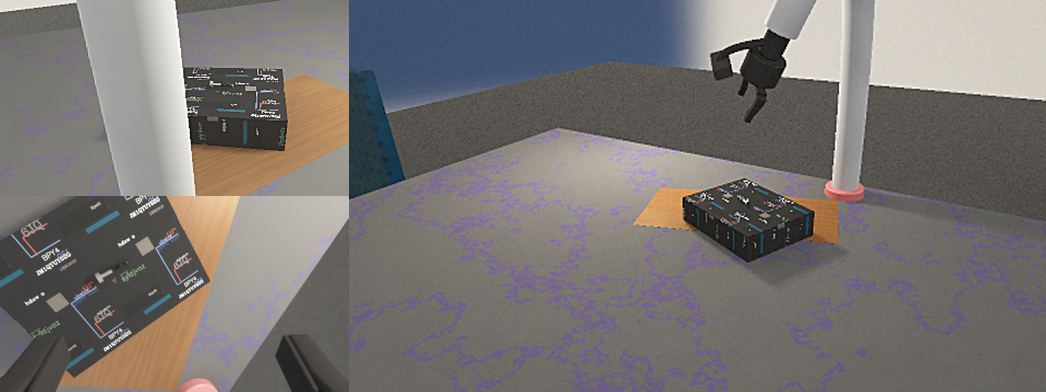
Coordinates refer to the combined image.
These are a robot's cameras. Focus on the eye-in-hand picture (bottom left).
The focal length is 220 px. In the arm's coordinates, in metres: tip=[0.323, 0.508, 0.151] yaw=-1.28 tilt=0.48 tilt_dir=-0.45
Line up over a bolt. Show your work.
Bolt: at (108, 272)
Going straight down, the gripper lands at: (118, 269)
Offset right in the image ≈ -0.012 m
Offset up in the image ≈ -0.002 m
Image right, in the arm's axes = (cos(yaw), sin(yaw)) = (cos(-1.28), sin(-1.28)) = (0.287, -0.958)
Image up, in the arm's axes = (-sin(yaw), cos(yaw)) = (0.958, 0.287)
Move = offset right · image right + offset up · image up = -0.012 · (0.287, -0.958) + (-0.002) · (0.958, 0.287) = (-0.005, 0.011) m
Target = tip + move = (0.323, 0.508) + (-0.005, 0.011) = (0.318, 0.519) m
Length of the move = √((-0.005)² + 0.011²) = 0.012 m
Lined up before the move (within 0.02 m)? 0.012 < 0.02, so yes
